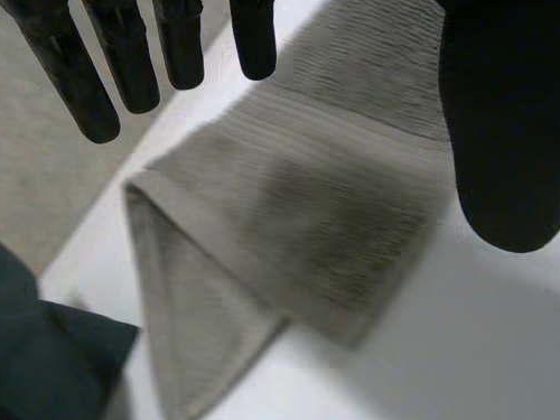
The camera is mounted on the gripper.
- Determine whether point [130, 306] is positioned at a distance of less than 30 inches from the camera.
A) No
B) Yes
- B)
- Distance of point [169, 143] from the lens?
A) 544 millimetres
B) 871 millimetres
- A)
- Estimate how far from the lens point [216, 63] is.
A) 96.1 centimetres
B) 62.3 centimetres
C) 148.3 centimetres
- B)
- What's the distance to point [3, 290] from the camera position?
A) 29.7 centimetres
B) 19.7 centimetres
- A)
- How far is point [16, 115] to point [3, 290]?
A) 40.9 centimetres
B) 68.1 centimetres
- A)
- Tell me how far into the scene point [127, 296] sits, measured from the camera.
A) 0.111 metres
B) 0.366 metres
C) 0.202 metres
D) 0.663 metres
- B)
